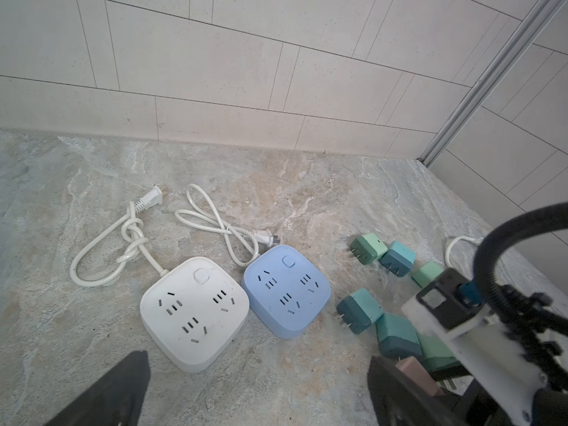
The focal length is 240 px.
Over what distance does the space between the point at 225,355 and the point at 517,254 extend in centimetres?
66.9

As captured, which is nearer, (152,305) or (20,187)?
(152,305)

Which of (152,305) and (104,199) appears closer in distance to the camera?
(152,305)

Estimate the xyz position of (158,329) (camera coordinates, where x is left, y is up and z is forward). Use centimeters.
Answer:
(12.3, -10.7, 21.6)

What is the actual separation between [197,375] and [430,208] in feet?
1.963

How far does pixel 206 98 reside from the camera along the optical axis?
489mm

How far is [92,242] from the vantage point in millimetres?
276

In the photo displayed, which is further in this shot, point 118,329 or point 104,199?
point 104,199

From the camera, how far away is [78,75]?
389mm

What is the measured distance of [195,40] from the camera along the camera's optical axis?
42.3cm

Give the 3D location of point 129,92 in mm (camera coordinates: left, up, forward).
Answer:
(293, 212, 432)

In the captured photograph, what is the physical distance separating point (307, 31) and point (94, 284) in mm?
532

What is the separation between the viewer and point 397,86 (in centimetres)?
63.5

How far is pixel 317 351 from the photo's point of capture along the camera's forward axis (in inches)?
11.17

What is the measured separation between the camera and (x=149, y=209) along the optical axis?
0.348 meters

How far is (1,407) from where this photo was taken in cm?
16.3

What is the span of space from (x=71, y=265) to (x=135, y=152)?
244 mm
